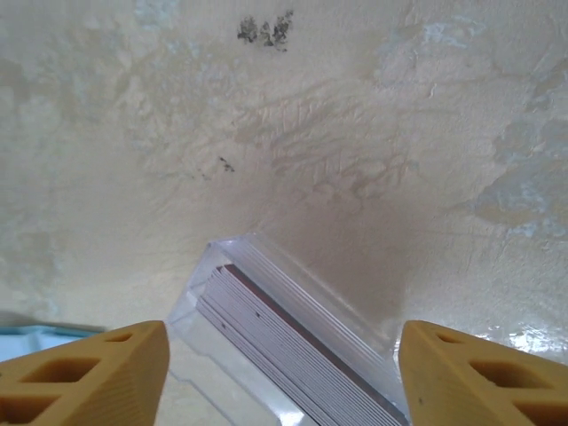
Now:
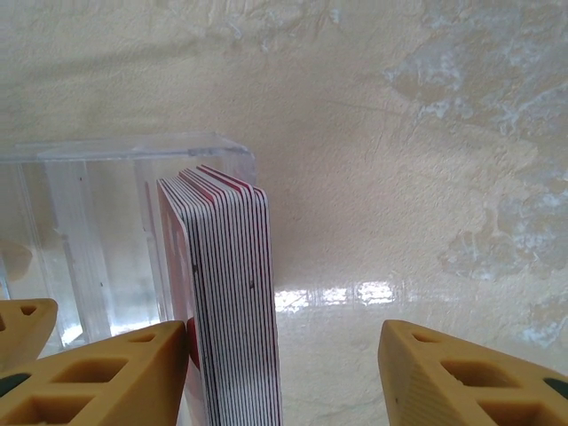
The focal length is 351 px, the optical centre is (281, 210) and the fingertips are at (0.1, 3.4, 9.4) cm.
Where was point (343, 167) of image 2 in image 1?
[438, 282]
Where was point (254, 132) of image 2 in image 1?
[358, 258]
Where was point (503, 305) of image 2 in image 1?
out of view
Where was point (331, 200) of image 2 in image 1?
[431, 309]
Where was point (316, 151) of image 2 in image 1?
[412, 270]
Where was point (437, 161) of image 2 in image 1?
[534, 274]
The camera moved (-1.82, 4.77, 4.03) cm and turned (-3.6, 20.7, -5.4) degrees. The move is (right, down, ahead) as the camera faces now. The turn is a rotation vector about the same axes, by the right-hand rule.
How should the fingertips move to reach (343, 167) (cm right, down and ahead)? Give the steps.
In image 1: (438, 282)
Lens distortion: small
With the camera's turn undone = (438, 282) rotated by (3.6, -20.7, 5.4) degrees = (296, 262)
Shift in y = 262 - 167 = 95 px
Pixels from centre = 262 - 210 = 52 px
Depth = (focal length · move down - pixels from centre · move ahead) / shift = (351 · 4.77 - 52 · 4.03) / 95 = (1674.27 - 209.56) / 95 = 1464.71 / 95 = 15.4 cm
Right of the camera = (x - centre x) · depth / focal length = (343 - 281) · 15.4 / 351 = 2.7 cm
Down from the camera = (y - centre y) · depth / focal length = (167 - 210) · 15.4 / 351 = -1.9 cm
Offset = (right, down, depth) - fingertips = (2.7, -1.9, 15.4) - (0.1, 3.4, 9.4) = (2.6, -5.3, 6.0) cm
Would closing now pinch that exact spot? no
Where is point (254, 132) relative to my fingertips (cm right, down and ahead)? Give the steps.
In image 1: (358, 258)
Lens distortion: small
With the camera's turn undone = (358, 258) rotated by (3.6, -20.7, 5.4) degrees = (226, 236)
Shift in y = 236 - 132 = 104 px
Pixels from centre = 236 - 210 = 26 px
Depth = (focal length · move down - pixels from centre · move ahead) / shift = (351 · 4.77 - 26 · 4.03) / 104 = (1674.27 - 104.78) / 104 = 1569.49 / 104 = 15.1 cm
Right of the camera = (x - centre x) · depth / focal length = (254 - 281) · 15.1 / 351 = -1.2 cm
Down from the camera = (y - centre y) · depth / focal length = (132 - 210) · 15.1 / 351 = -3.4 cm
Offset = (right, down, depth) - fingertips = (-1.2, -3.4, 15.1) - (0.1, 3.4, 9.4) = (-1.3, -6.8, 5.7) cm
Would closing now pinch that exact spot? no
